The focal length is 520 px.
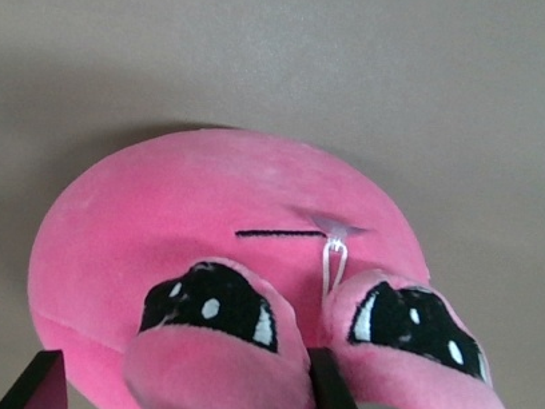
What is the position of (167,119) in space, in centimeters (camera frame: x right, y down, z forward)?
(-5.8, -4.7, 28.0)

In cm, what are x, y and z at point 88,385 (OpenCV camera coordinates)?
(-7.9, 7.8, 21.8)

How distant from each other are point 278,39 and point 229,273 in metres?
0.16

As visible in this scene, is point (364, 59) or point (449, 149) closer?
point (364, 59)

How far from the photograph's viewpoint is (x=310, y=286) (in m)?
0.21

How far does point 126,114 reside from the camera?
0.27 meters

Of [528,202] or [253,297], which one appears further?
[528,202]

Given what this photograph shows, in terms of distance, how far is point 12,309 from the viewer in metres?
0.29

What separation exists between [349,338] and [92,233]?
117mm

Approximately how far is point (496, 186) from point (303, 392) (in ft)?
0.78

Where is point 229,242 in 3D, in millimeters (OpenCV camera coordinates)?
(-18, 16, 214)

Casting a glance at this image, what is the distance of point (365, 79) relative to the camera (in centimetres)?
29.6

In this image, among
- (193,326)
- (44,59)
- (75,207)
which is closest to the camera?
(193,326)

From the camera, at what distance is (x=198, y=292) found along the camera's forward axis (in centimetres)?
15.3

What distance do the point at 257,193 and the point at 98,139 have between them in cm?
10.5

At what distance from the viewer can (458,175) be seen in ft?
1.06

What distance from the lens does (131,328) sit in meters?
0.20

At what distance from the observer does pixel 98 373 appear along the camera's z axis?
0.21m

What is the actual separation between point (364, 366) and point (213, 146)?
12.9 centimetres

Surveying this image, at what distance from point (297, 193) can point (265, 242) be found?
31 millimetres

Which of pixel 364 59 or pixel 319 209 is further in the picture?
pixel 364 59

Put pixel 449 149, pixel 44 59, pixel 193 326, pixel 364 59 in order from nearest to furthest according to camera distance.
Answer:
pixel 193 326
pixel 44 59
pixel 364 59
pixel 449 149

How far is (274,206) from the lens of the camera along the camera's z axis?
0.23 meters
